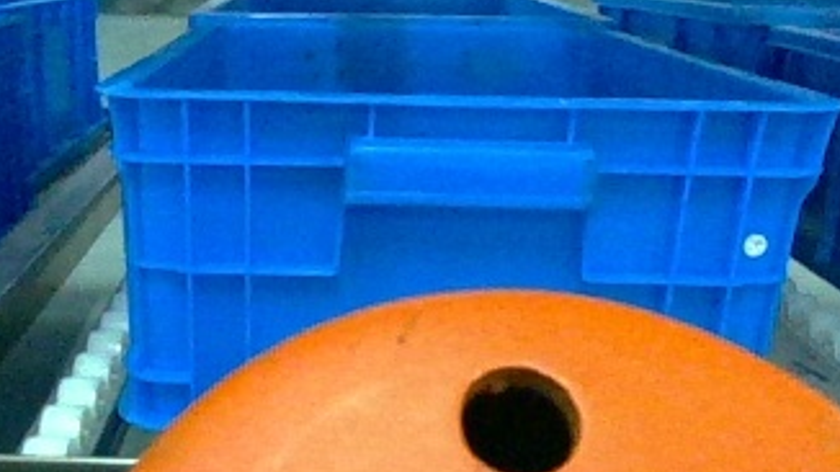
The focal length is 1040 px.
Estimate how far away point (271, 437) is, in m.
0.080
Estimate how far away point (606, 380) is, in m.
0.080
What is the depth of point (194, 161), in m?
0.441
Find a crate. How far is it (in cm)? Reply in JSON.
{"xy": [320, 168], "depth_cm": 44.2}
